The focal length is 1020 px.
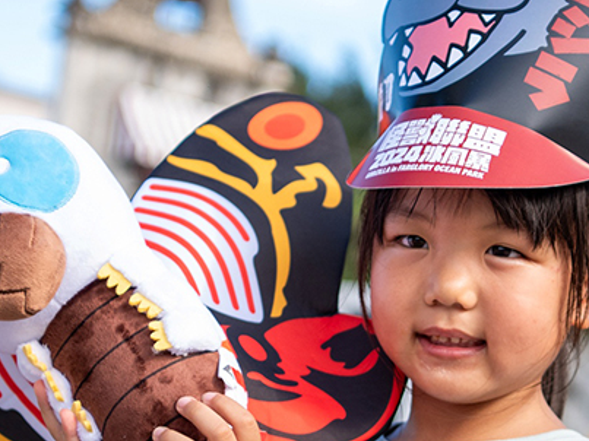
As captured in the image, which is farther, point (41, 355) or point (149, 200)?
point (149, 200)

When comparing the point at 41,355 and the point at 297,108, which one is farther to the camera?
the point at 297,108

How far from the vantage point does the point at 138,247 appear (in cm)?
94

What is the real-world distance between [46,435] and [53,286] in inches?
8.7

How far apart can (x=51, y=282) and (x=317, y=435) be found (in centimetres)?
31

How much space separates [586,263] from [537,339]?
0.31 feet

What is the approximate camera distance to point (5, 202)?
2.91 ft

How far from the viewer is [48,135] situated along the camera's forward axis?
0.93m

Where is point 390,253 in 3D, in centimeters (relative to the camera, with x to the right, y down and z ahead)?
(9, 3, 100)

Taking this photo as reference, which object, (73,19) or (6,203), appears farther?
(73,19)

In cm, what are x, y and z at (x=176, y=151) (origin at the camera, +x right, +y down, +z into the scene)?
(-13, -8, 116)

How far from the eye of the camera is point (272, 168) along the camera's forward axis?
46.2 inches

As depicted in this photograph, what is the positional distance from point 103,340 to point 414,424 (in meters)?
0.38

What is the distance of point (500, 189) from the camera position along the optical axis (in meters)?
0.94

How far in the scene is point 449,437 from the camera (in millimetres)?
1051

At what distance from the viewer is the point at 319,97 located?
21536 mm

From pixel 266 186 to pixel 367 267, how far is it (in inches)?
5.9

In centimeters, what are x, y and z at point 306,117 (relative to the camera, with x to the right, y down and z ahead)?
(1, -12, 122)

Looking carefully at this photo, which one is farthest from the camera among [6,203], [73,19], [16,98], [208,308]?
[16,98]

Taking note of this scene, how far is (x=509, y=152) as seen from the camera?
936 mm

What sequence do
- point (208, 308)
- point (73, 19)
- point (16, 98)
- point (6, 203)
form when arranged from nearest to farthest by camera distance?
point (6, 203) → point (208, 308) → point (73, 19) → point (16, 98)

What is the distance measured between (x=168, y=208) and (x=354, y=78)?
72.2ft

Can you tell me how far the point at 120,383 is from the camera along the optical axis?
35.2 inches
